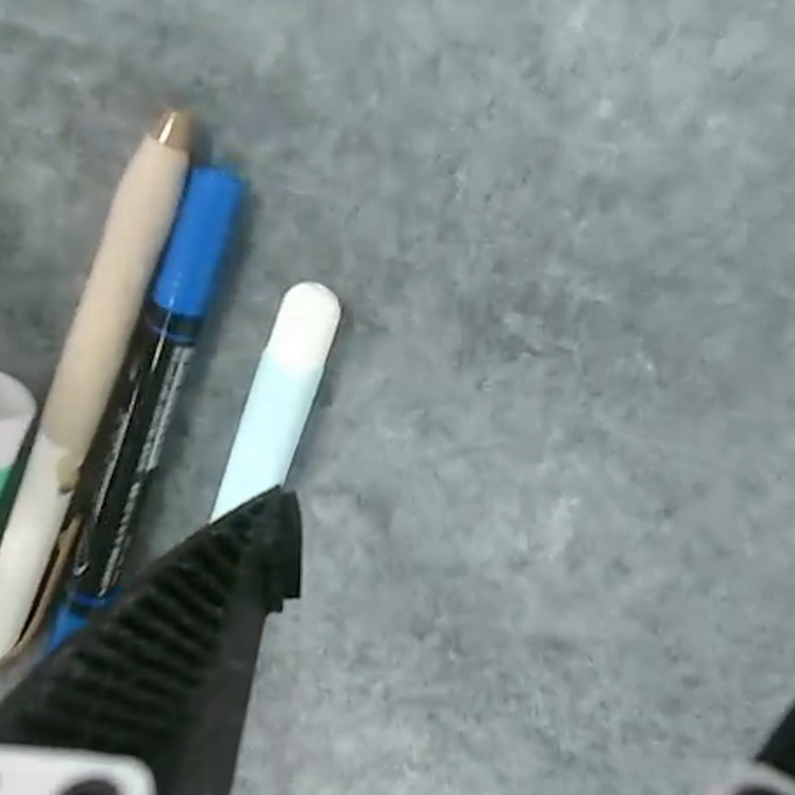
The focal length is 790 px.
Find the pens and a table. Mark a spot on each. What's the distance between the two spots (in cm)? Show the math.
Pens: at (183, 297), depth ≈ 14.0 cm
Table: at (593, 262), depth ≈ 14.2 cm
Offset in the image plane ≈ 7.3 cm
Depth offset = 14.2 − 14.0 = 0.2 cm
Total distance = √(offset in the image plane² + depth offset²) = √(7.3² + 0.2²) = 7.3 cm
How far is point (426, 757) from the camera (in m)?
0.198
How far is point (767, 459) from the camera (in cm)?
15.7
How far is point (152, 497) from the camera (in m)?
0.169
